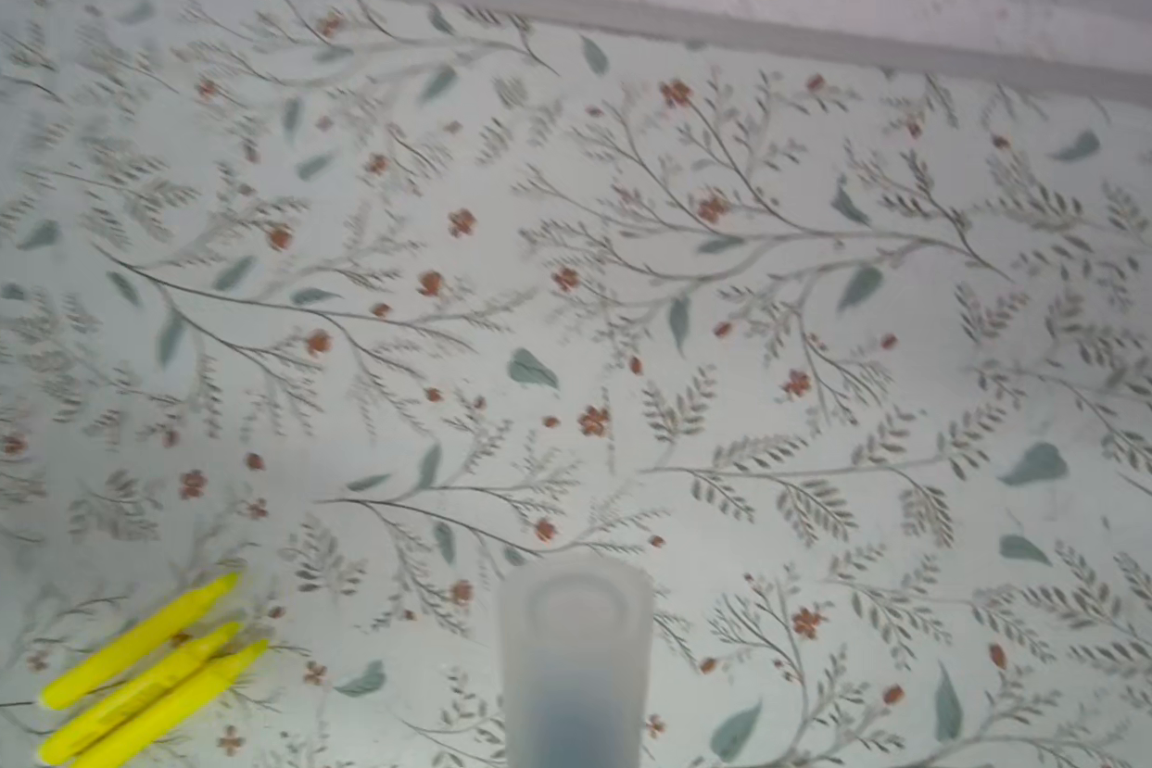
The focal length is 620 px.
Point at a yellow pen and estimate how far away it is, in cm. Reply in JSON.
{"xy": [186, 610], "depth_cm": 33.9}
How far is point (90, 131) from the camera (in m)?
0.43
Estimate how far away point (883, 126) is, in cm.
35.2
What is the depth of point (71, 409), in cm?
38.7
